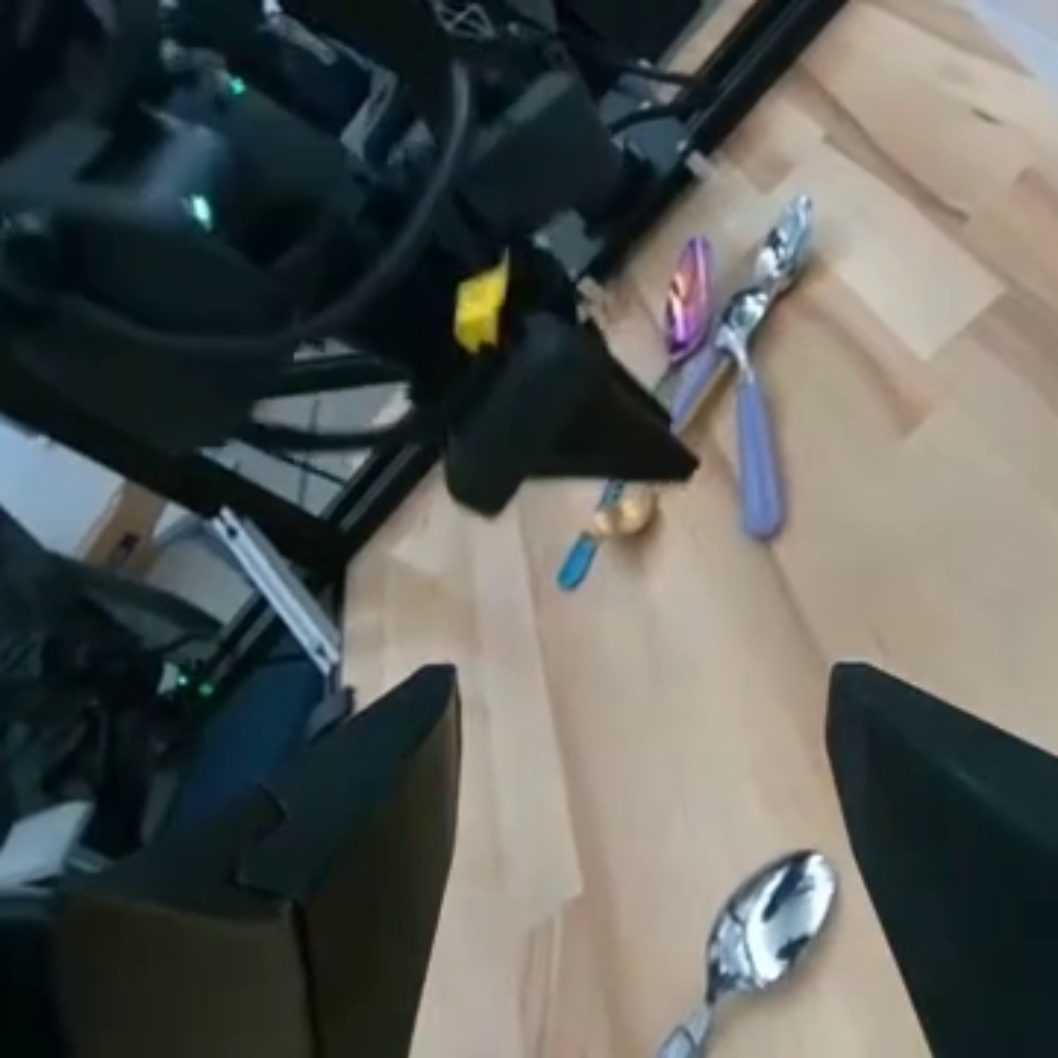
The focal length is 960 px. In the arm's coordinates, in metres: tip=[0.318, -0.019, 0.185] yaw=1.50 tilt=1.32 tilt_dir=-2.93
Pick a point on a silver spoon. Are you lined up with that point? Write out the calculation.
Silver spoon: at (774, 915)
Spot straight below the gripper: right of the picture
Error right in the picture: about -0.118 m
Error up in the picture: about 0.078 m
Picture right, in the arm's axes = (cos(yaw), sin(yaw)) = (cos(1.50), sin(1.50)) = (0.071, 0.997)
Picture up, in the arm's axes = (-sin(yaw), cos(yaw)) = (-0.997, 0.071)
Move = error right * picture right + error up * picture up = -0.118 * (0.071, 0.997) + 0.078 * (-0.997, 0.071) = (-0.086, -0.112) m
Goal = tip + move = (0.318, -0.019) + (-0.086, -0.112) = (0.232, -0.131) m
Distance to move = sqrt((-0.086)^2 + (-0.112)^2) = 0.141 m
Lined up (within 0.02 m)? 0.141 >= 0.02, so no
